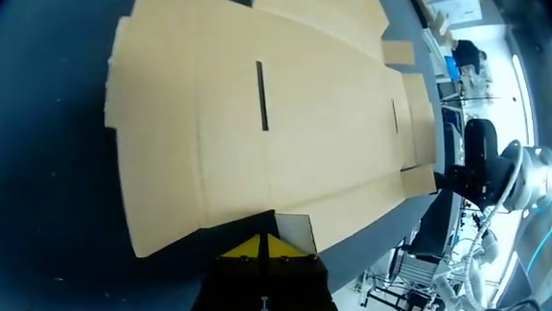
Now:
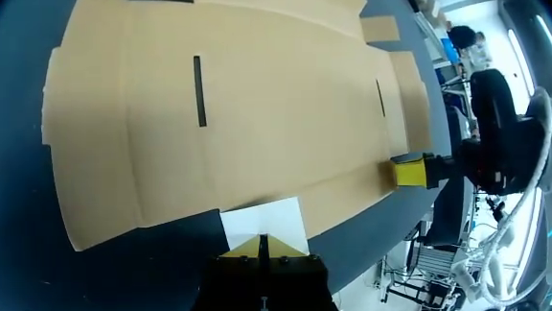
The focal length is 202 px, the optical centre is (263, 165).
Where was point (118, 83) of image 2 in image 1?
[182, 74]
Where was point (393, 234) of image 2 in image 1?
[392, 238]
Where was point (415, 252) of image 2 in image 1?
[398, 260]
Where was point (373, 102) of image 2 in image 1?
[388, 120]
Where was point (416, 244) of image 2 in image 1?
[400, 252]
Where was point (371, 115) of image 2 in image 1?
[385, 132]
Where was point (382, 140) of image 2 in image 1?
[392, 154]
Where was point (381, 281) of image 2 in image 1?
[363, 286]
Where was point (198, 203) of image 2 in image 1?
[258, 204]
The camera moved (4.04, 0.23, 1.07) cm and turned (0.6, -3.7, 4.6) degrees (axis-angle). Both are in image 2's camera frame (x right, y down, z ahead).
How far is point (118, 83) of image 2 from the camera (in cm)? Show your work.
Match in image 1: (182, 74)
Lens distortion: too large to triangulate
Depth by eye ≈ 8.3 cm
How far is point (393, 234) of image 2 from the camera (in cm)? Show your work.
Match in image 1: (392, 238)
Lens distortion: too large to triangulate
Depth by eye ≈ 19.8 cm
